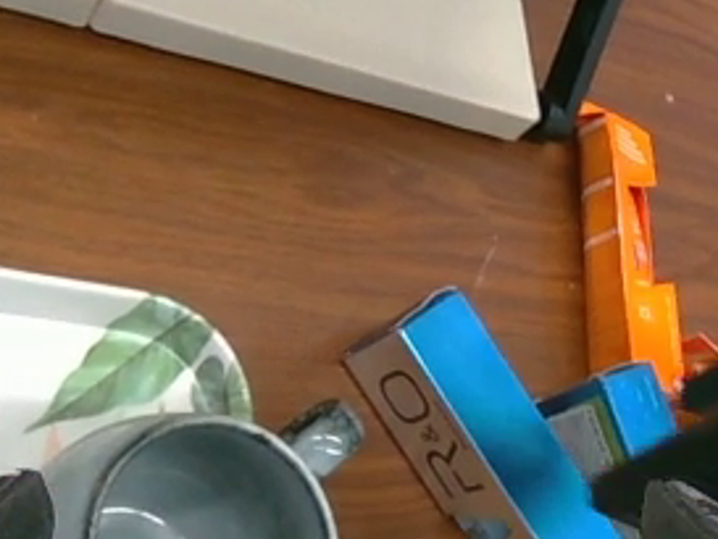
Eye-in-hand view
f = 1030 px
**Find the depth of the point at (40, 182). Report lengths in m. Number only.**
0.405

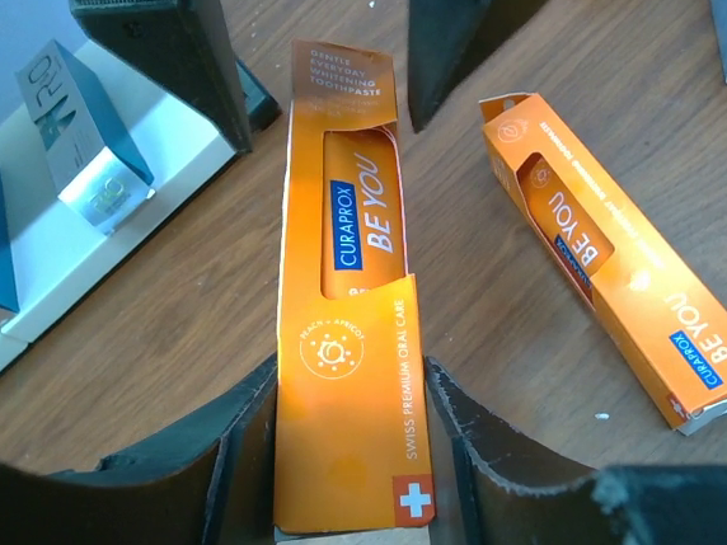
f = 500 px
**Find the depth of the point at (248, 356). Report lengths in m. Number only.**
0.298

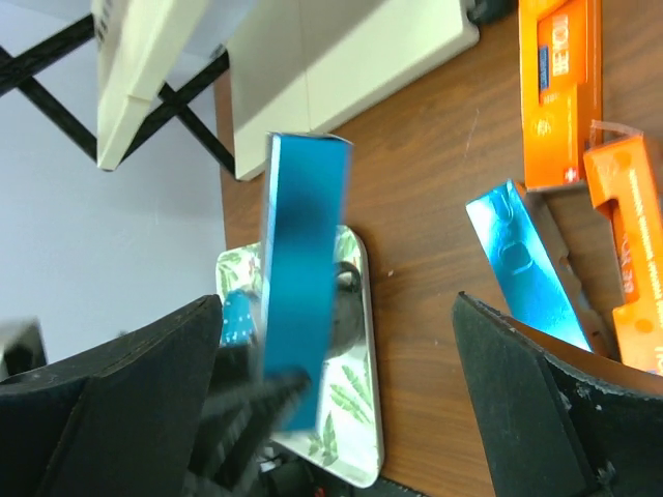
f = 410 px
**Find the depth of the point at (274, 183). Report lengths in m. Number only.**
0.217

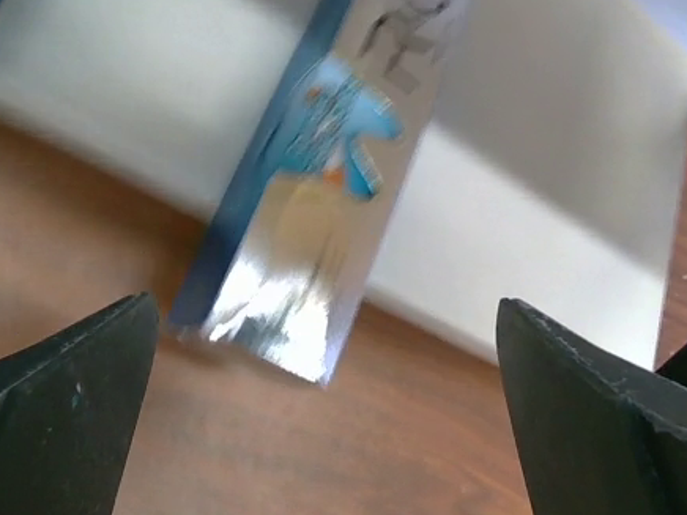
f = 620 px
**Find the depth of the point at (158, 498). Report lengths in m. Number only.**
0.235

